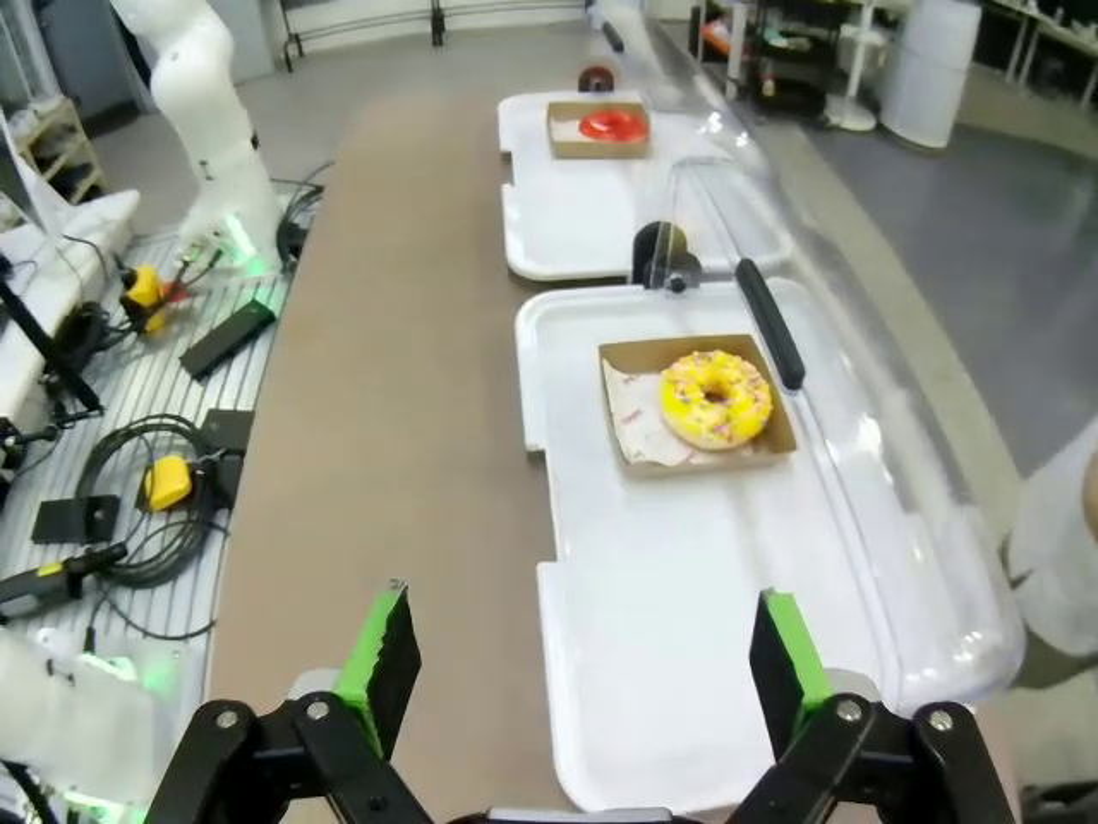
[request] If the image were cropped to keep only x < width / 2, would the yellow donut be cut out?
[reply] Yes.
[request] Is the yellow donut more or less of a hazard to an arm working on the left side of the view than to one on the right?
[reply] Less.
